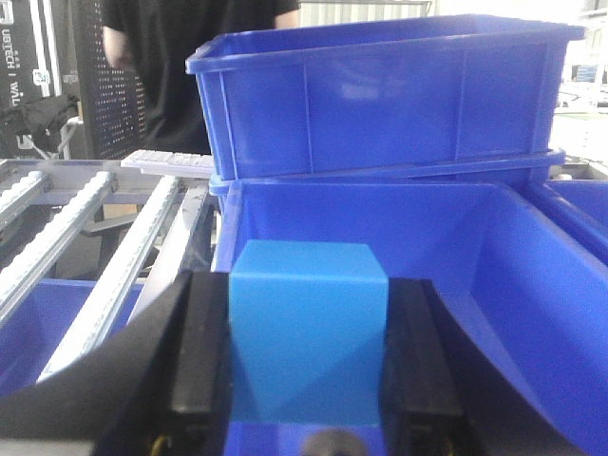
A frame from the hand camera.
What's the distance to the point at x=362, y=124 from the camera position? 23.5 in
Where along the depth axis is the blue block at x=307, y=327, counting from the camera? 4.1 in
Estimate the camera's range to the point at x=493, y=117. 23.5 in
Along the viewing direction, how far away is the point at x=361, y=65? 22.2 in
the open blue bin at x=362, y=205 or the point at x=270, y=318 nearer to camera the point at x=270, y=318
